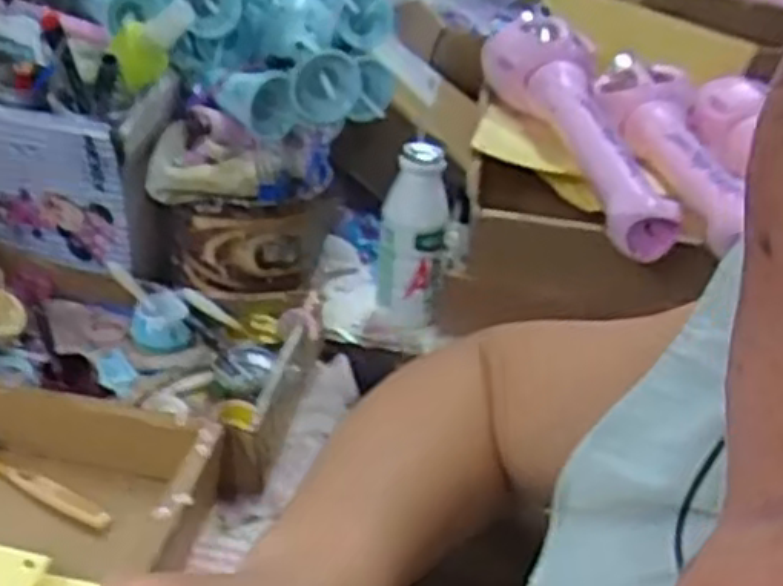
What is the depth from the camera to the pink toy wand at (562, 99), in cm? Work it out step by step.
Edge pixels: (504, 23), (676, 243)
Real size across the view ≈ 23.2 cm
Size in pixels = √((676 - 504)² + (243 - 23)²) = 279 px
Focal length ≈ 990 px
Depth = focal length · real size / size in pixels = 990 · 23.2 / 279 = 82.3 cm
